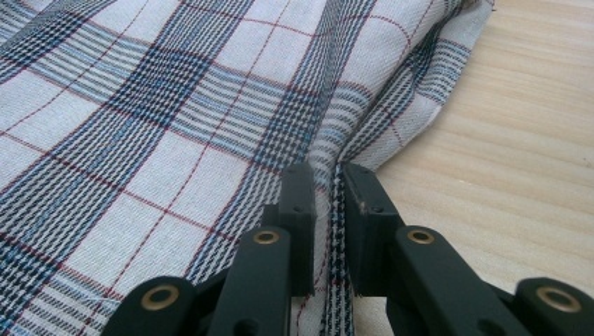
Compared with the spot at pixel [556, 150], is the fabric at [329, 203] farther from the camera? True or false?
False.
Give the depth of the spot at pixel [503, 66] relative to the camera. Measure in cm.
About 14.7 cm from the camera.
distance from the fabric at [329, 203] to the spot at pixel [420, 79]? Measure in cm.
Around 6.1 cm.
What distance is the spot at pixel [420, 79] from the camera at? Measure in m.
It's 0.110 m away.
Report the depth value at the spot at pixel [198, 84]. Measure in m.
0.117 m from the camera.
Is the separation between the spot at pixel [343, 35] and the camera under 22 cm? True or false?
True.
